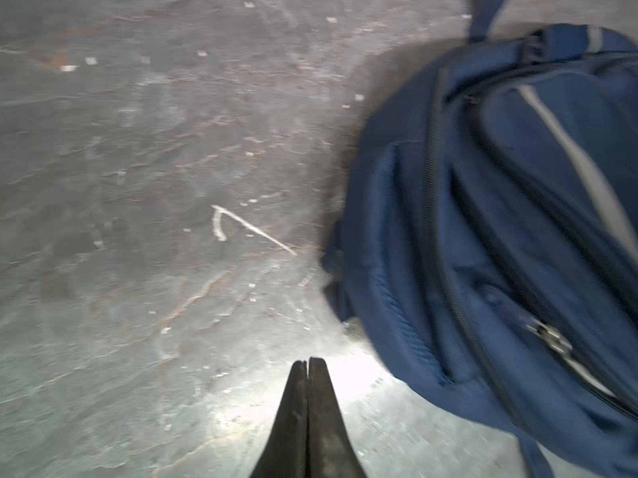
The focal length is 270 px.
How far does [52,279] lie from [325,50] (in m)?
0.256

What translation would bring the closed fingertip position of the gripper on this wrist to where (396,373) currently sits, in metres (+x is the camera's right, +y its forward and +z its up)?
(0.056, 0.089, -0.037)

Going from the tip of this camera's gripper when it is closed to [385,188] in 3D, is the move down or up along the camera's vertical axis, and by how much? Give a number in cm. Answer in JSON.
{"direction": "up", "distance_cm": 7.9}

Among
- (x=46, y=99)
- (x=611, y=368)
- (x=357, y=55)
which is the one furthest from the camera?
(x=357, y=55)

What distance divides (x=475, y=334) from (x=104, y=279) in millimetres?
229

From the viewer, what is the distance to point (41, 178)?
16.0 centimetres

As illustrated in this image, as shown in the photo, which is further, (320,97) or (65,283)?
(320,97)

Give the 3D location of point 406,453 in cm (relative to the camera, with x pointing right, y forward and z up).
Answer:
(7.2, 23.4, -16.7)

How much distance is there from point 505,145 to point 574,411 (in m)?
0.147

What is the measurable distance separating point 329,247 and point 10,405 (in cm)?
21.7

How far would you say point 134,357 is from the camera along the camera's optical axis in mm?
173

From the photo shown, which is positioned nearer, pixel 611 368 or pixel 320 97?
pixel 611 368

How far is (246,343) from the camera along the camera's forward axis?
0.642ft

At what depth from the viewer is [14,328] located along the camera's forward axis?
15.3cm

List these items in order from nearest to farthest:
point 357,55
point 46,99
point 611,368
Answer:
point 611,368 < point 46,99 < point 357,55

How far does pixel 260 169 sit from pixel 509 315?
0.184 meters

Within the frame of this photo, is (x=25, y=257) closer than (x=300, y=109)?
Yes

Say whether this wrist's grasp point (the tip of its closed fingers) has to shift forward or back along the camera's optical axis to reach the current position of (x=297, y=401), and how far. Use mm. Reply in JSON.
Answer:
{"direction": "back", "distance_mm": 19}

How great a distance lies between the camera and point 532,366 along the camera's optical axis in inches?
6.02

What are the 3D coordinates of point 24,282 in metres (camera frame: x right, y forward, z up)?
(-0.179, 0.155, -0.025)

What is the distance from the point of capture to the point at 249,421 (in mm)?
194

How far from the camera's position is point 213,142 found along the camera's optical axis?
19.4 centimetres

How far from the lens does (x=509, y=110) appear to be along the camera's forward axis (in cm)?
19.6

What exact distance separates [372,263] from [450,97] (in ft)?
0.447

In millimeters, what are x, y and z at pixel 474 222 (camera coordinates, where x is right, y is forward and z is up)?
(98, 174, 10)

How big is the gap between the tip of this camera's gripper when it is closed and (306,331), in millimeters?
116

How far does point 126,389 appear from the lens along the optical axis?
0.560ft
